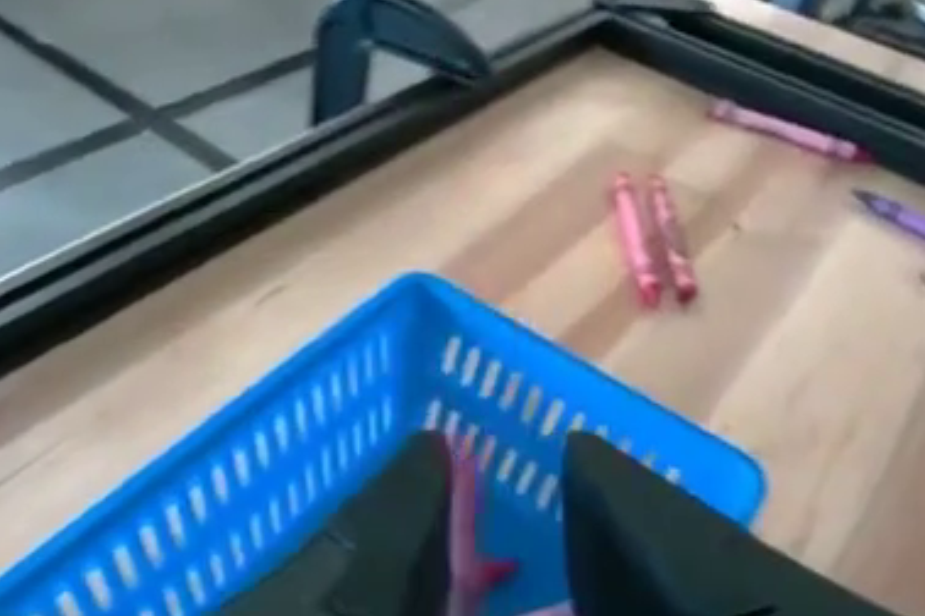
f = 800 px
<question>Which way do you shift the gripper sideways to widen the gap between it and the purple crayon at pixel 894,213? Format: JSON</question>
<answer>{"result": "left"}</answer>
<question>In the photo, is the purple crayon at pixel 894,213 further right or further left than the red crayon at pixel 627,213? Format: JSON</question>
<answer>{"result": "right"}</answer>
<question>versus the blue basket at pixel 427,363, is the red crayon at pixel 627,213 farther or closer in camera depth? Format: JSON</question>
<answer>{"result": "farther"}</answer>
<question>So to get the blue basket at pixel 427,363 to the purple crayon at pixel 894,213, are we moving it closer to the camera or farther from the camera? Format: JSON</question>
<answer>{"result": "farther"}</answer>
<question>To back off from the blue basket at pixel 427,363, should the gripper slide right or left? Format: JSON</question>
<answer>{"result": "right"}</answer>
<question>To land on the purple crayon at pixel 894,213, should the blue basket at pixel 427,363 move up or down on screen? Format: JSON</question>
<answer>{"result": "up"}</answer>
